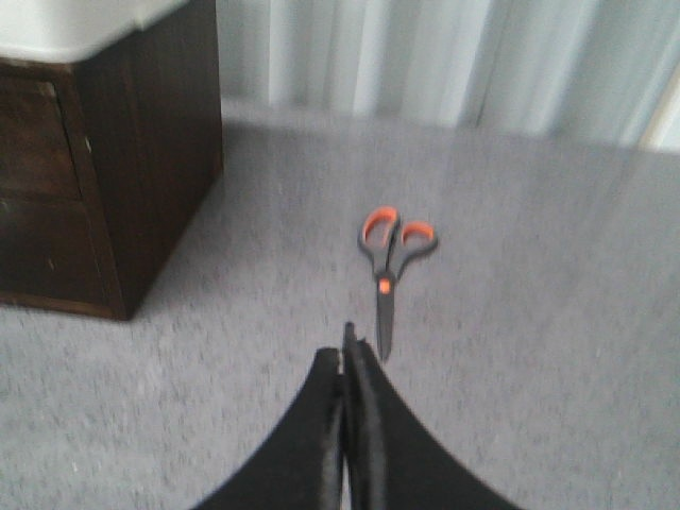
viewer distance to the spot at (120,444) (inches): 13
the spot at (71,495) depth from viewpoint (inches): 12
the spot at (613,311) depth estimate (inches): 19
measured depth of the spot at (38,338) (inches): 15
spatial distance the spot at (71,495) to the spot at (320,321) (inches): 8
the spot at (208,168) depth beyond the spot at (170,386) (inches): 7
